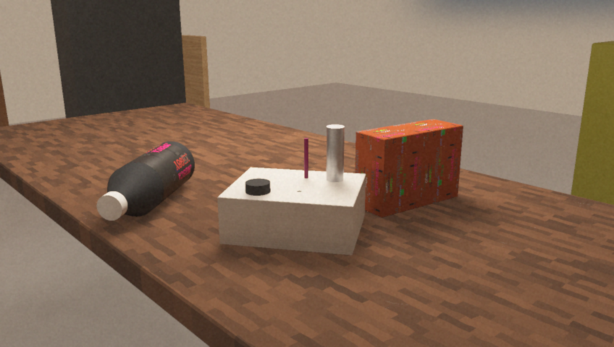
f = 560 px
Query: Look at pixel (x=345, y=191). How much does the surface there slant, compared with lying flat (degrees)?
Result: 0 degrees
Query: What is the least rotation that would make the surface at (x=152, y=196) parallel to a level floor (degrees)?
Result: 86 degrees
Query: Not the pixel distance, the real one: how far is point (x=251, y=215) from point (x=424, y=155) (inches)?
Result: 9.4 inches
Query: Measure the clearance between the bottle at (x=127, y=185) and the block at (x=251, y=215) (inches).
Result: 3.9 inches
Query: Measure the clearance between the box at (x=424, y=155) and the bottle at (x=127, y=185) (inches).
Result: 9.1 inches
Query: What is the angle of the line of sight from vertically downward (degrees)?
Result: 73 degrees
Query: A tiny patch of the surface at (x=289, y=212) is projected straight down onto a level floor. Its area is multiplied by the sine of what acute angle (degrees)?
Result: 0 degrees
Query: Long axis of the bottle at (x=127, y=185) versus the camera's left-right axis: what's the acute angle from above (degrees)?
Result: 81 degrees
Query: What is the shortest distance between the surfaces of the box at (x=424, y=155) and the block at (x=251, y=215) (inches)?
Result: 0.5 inches
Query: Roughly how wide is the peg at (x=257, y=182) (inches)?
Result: 1.1 inches
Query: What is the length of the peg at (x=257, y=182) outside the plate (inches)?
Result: 0.4 inches
